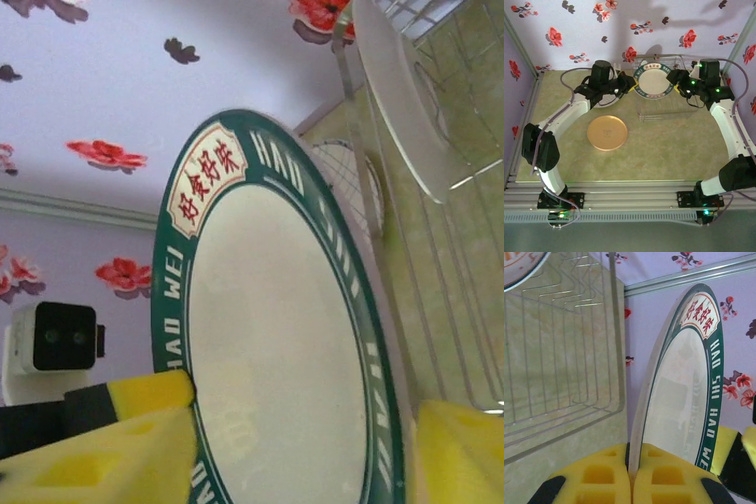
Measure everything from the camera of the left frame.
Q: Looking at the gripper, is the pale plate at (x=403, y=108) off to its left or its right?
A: Right.
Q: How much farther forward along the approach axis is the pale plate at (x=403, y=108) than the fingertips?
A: 239 mm.
